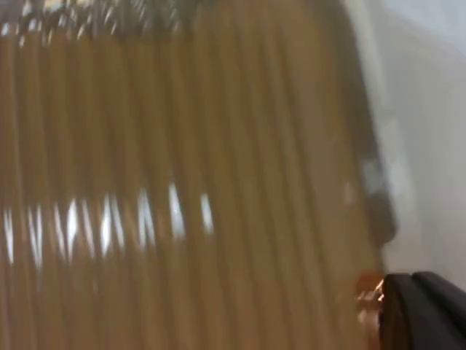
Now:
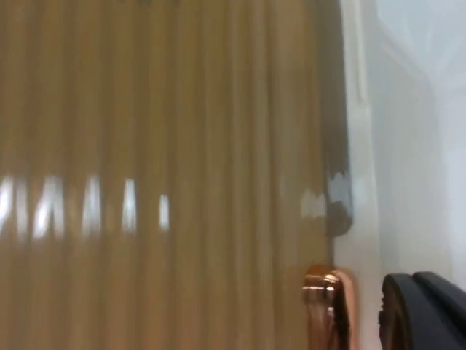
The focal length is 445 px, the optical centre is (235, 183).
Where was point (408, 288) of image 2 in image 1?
on the gripper
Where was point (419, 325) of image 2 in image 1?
on the gripper
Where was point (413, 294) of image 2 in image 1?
on the gripper
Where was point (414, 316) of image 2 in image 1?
on the gripper
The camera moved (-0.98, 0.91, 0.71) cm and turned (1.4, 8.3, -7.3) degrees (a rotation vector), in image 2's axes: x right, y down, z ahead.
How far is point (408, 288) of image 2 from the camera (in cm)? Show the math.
In image 1: it moves with the camera, so can't triangulate
Depth by eye: about 12.8 cm
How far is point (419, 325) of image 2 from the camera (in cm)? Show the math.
In image 1: it moves with the camera, so can't triangulate
Depth by eye: about 11.3 cm
